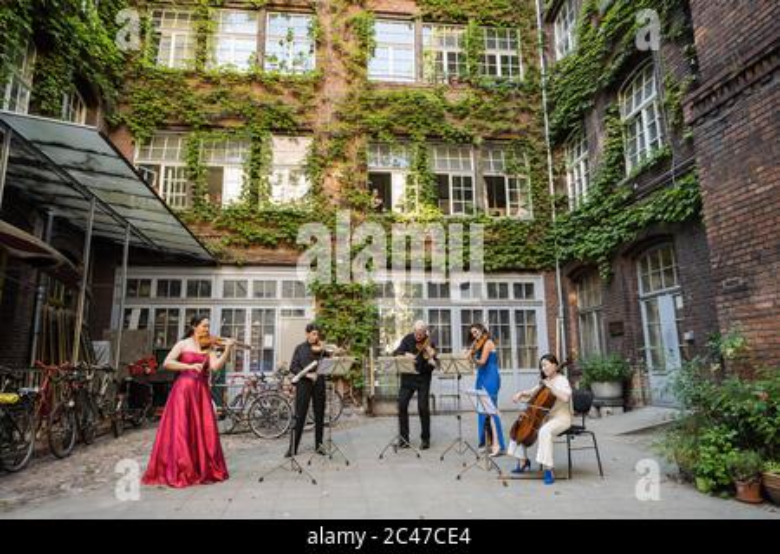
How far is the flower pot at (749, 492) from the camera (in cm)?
423.0
